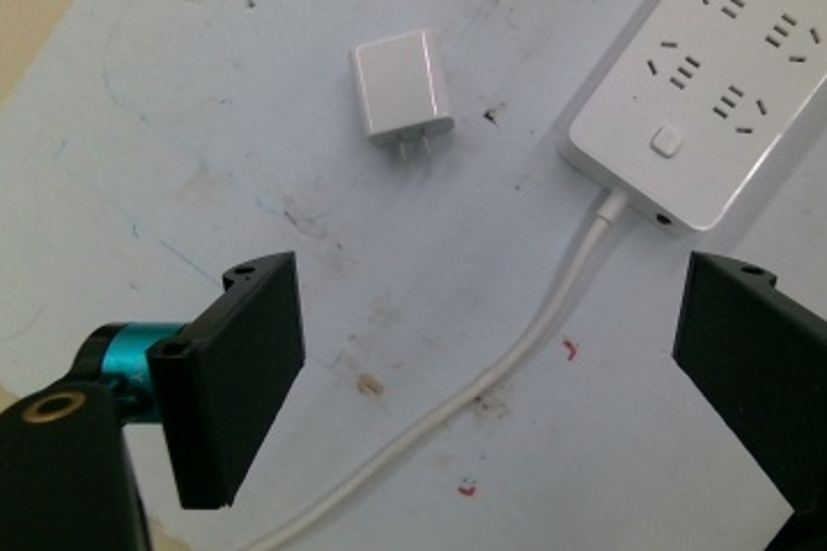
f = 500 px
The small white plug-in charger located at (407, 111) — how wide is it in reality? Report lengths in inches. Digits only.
1.7
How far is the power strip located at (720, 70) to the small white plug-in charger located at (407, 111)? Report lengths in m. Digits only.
0.153
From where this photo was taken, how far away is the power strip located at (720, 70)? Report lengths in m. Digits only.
0.240
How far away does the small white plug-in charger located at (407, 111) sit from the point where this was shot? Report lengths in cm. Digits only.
25.1
